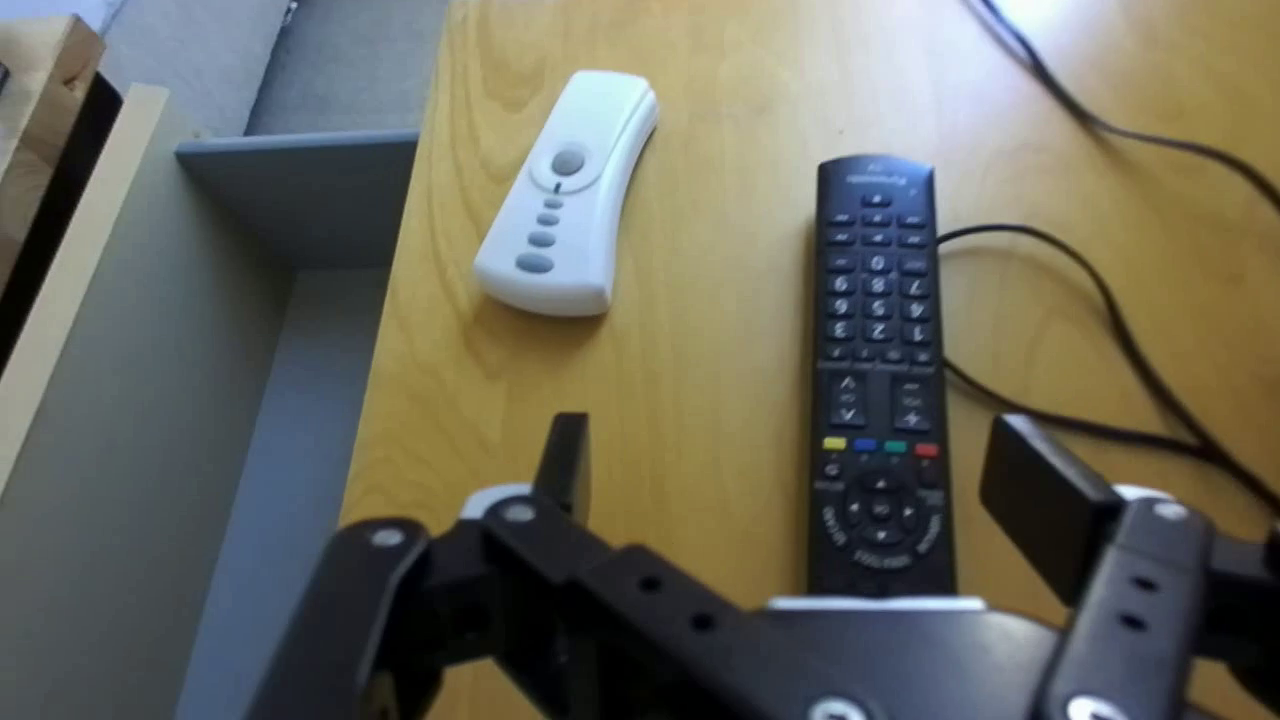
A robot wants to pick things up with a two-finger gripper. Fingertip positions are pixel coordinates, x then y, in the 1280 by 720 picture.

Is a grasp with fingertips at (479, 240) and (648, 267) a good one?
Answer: Yes

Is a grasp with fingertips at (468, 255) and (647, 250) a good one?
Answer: Yes

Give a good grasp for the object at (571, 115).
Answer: [[507, 174], [665, 232]]

